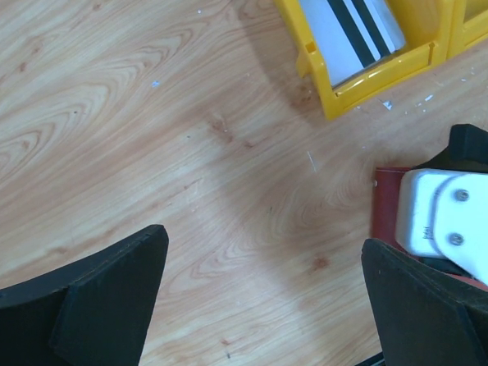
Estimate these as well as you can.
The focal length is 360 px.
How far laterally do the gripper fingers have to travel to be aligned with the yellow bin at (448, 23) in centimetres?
right: 15.0
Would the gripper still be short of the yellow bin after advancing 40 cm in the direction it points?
No
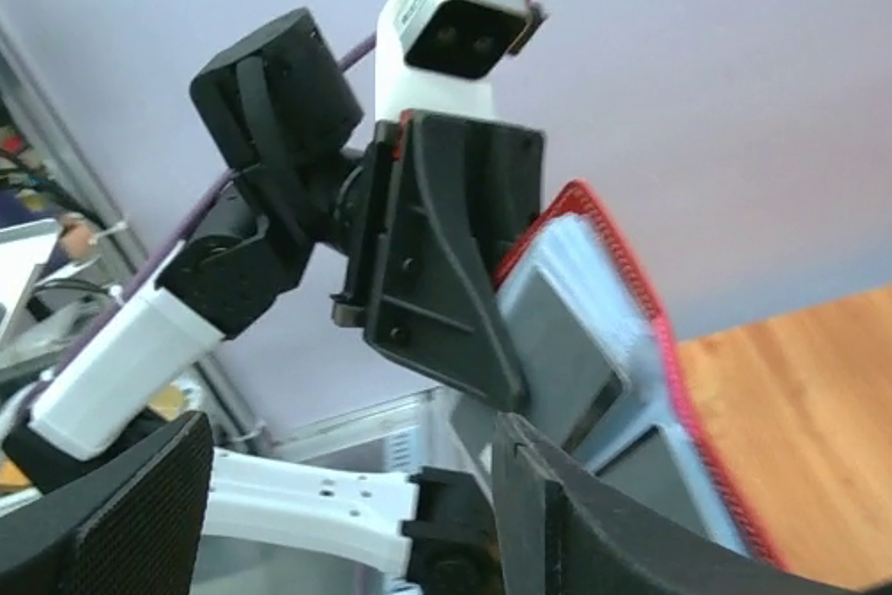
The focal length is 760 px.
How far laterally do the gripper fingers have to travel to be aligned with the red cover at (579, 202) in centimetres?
right: 7.2
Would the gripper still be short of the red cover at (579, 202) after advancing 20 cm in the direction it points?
No
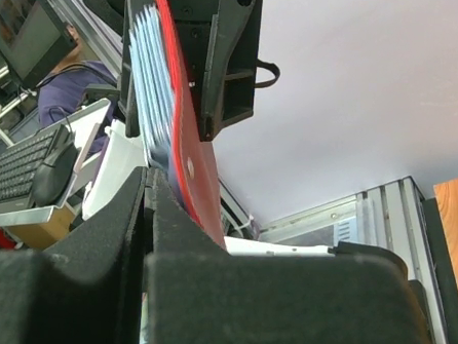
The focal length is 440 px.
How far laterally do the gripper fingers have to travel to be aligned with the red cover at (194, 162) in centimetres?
right: 1.6
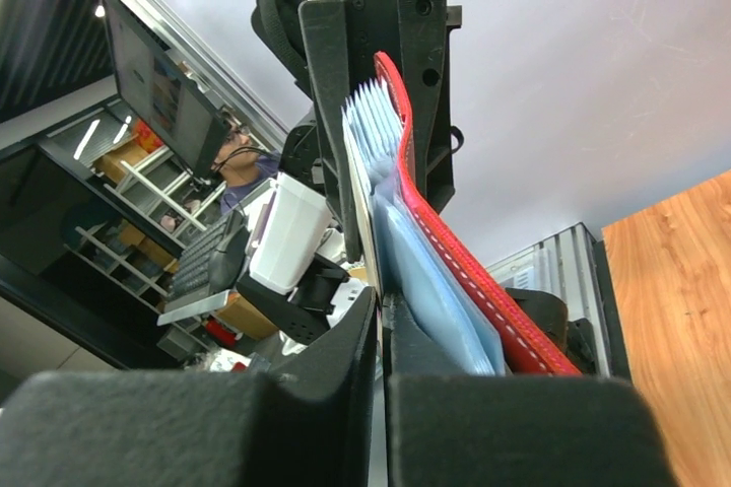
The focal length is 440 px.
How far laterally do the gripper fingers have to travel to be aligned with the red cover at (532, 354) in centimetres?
right: 3.6
